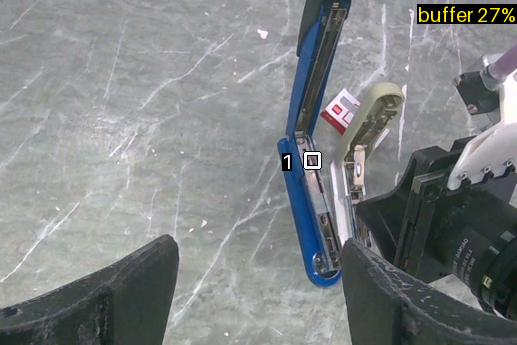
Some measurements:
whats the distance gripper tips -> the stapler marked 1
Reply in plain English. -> Distance from the fingertips to the stapler marked 1: 24.2 cm.
